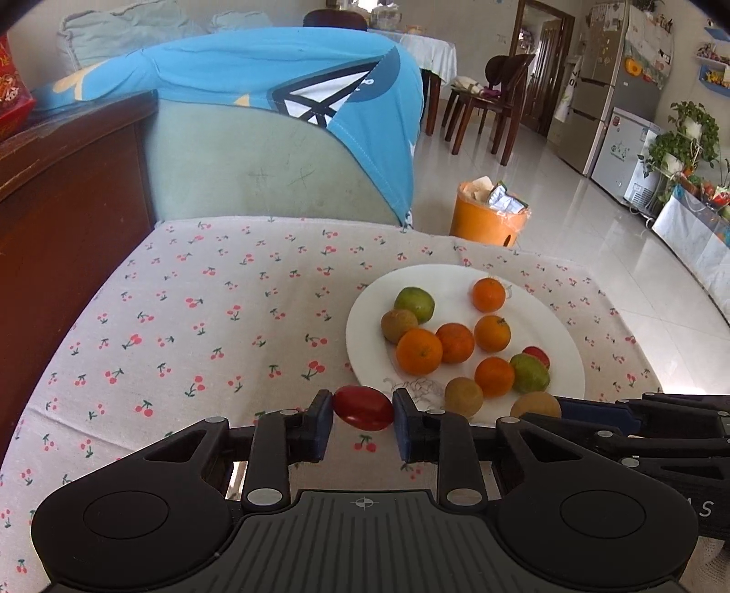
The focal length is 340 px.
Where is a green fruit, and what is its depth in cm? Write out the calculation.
Position in the image: (414, 299)
Edges: (399, 293), (433, 313)
Size in pixels = √((433 − 399)² + (313 − 293)²) = 39 px
True size ≈ 3.2 cm
Depth = focal length × true size ÷ size in pixels = 340 × 3.2 ÷ 39 = 27.9 cm
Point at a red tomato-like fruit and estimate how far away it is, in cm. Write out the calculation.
Position in the image: (361, 406)
Edges: (359, 429), (367, 386)
Size in pixels = √((367 − 359)² + (429 − 386)²) = 44 px
True size ≈ 1.9 cm
Depth = focal length × true size ÷ size in pixels = 340 × 1.9 ÷ 44 = 14.7 cm
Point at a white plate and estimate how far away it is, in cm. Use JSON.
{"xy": [533, 324], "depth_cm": 29.7}
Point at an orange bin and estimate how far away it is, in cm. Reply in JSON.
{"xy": [475, 221], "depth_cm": 76.8}
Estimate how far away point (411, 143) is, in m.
0.340
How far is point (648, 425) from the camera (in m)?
0.124
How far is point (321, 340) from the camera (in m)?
0.268
